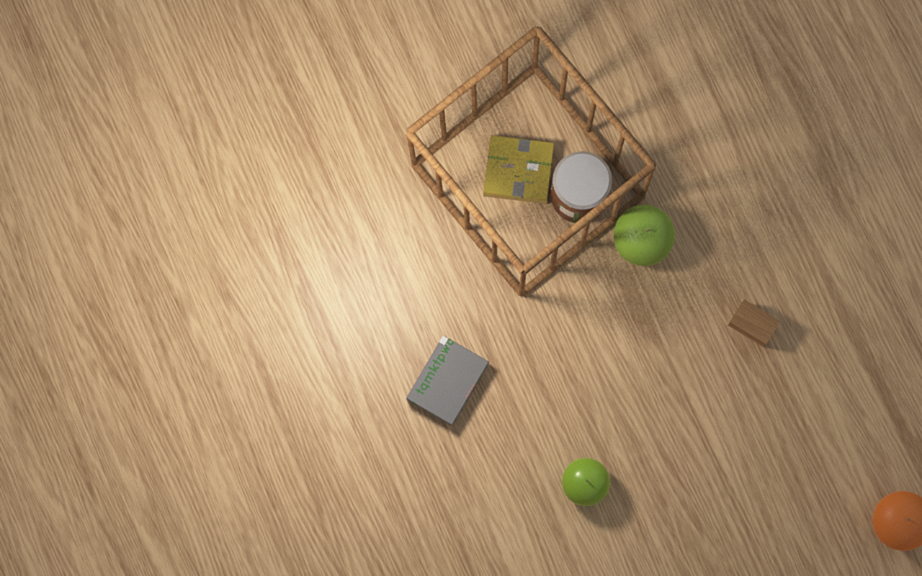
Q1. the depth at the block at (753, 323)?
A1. Roughly 2.86 metres.

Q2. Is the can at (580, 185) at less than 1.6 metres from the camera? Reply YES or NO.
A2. NO.

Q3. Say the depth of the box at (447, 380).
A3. Roughly 2.86 metres.

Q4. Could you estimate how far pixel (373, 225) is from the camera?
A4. Roughly 2.92 metres.

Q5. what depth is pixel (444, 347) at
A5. Roughly 2.87 metres.

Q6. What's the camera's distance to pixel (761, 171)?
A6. Roughly 2.92 metres.

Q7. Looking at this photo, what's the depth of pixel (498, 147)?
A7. Roughly 2.90 metres.

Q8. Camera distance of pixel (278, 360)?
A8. Roughly 2.90 metres.

